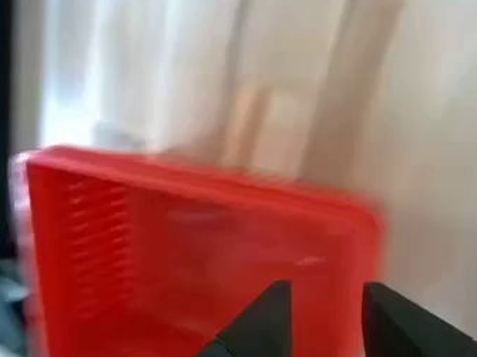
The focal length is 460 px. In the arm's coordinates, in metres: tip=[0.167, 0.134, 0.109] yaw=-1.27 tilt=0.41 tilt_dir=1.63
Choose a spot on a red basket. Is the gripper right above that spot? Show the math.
Red basket: pixel (160, 242)
Where the gripper would land: (409, 201)
Error right in the image: about -0.139 m
Error up in the image: about -0.033 m
Image right, in the arm's axes = (cos(yaw), sin(yaw)) = (cos(-1.27), sin(-1.27)) = (0.296, -0.955)
Image up, in the arm's axes = (-sin(yaw), cos(yaw)) = (0.955, 0.296)
Move = error right * image right + error up * image up = -0.139 * (0.296, -0.955) + (-0.033) * (0.955, 0.296) = (-0.073, 0.123) m
New position = tip + move = (0.167, 0.134) + (-0.073, 0.123) = (0.094, 0.257) m
Distance to move = sqrt((-0.073)^2 + 0.123^2) = 0.143 m
Lined up (within 0.02 m)? 0.143 >= 0.02, so no
